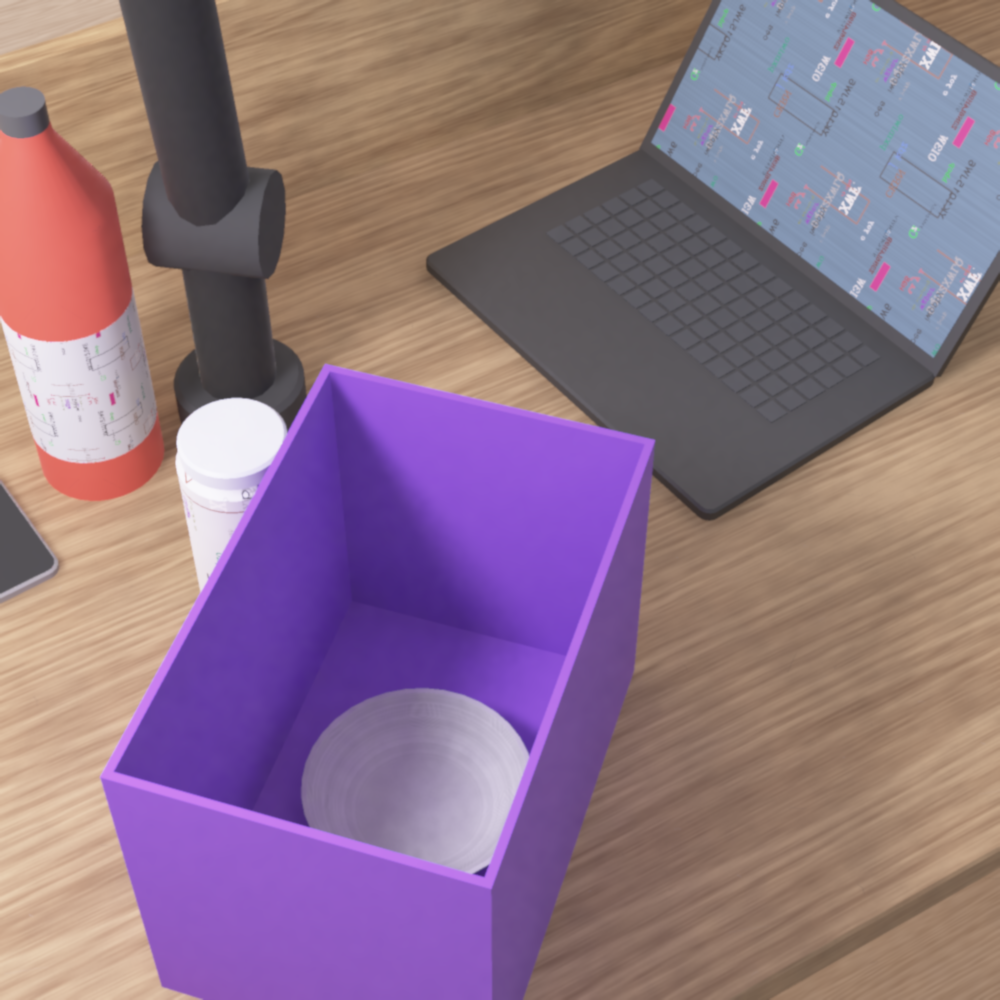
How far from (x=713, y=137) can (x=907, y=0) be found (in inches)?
13.40

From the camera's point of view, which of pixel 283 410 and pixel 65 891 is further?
pixel 283 410

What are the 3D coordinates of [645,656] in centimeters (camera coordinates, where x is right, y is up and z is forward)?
(9.6, -10.3, 122.9)

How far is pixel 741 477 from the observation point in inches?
51.85

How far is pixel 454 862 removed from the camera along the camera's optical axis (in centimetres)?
111.4

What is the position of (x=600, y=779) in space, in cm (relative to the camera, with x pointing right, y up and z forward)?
(6.3, -17.5, 116.6)

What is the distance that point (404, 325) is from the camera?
1.437 m

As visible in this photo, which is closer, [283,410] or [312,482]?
[312,482]

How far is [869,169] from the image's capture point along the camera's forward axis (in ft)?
4.632

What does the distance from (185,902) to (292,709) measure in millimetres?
217

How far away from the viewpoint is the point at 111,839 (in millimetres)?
1138

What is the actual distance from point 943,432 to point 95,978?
70.5 centimetres

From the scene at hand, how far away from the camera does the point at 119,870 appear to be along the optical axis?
112.3 centimetres

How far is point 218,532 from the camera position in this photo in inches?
45.94

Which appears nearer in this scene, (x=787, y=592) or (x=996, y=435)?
(x=787, y=592)

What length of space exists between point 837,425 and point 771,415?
4.8 centimetres

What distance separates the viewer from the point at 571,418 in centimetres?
137.2
